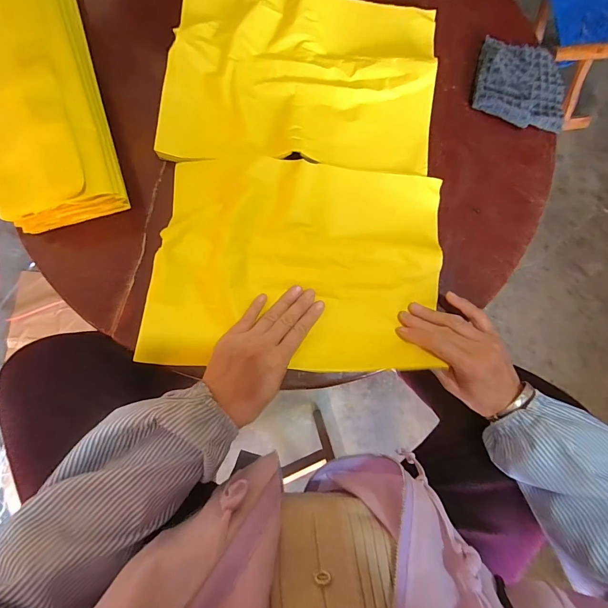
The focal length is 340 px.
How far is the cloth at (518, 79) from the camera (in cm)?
46.2
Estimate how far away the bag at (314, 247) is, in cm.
41.5
